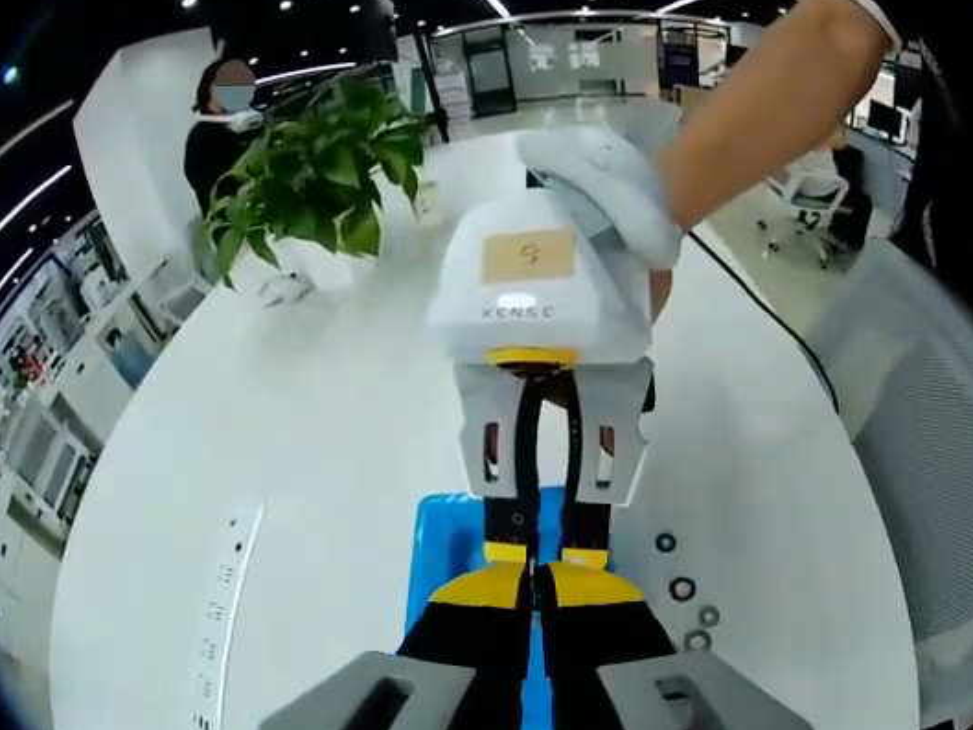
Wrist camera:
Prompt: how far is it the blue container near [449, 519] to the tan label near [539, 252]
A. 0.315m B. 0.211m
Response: B

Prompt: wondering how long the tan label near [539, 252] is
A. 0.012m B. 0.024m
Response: B

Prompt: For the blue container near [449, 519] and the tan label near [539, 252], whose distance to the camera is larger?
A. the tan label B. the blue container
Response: B

